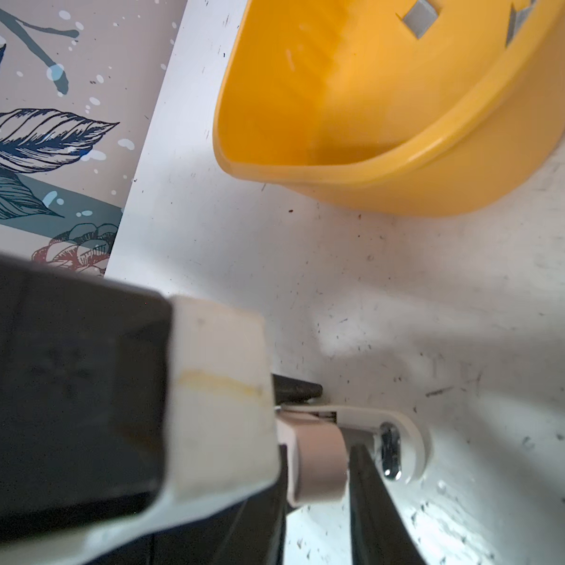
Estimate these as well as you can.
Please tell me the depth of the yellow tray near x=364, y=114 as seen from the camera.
Somewhere near 18.4 cm.
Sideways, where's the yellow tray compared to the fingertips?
About 3.0 cm to the right, I think.
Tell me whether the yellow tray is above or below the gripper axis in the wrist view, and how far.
Moving 8.4 cm up aligns it.
